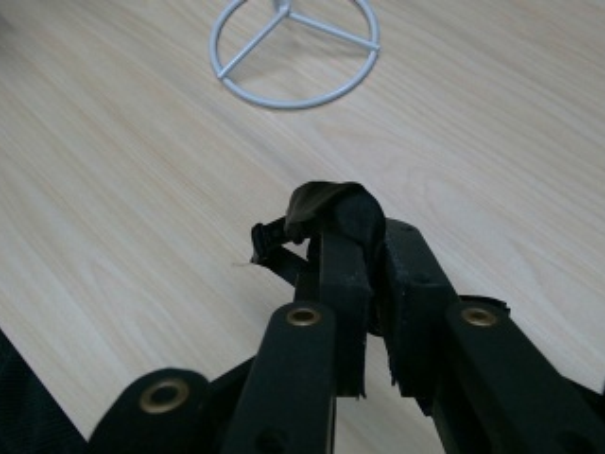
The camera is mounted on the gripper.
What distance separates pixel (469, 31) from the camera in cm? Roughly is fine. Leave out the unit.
32
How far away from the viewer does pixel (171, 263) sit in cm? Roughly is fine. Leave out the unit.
27
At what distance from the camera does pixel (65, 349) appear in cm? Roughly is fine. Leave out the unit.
26
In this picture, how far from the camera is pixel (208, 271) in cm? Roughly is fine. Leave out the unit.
27
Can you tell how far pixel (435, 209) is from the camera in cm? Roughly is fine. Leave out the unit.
27
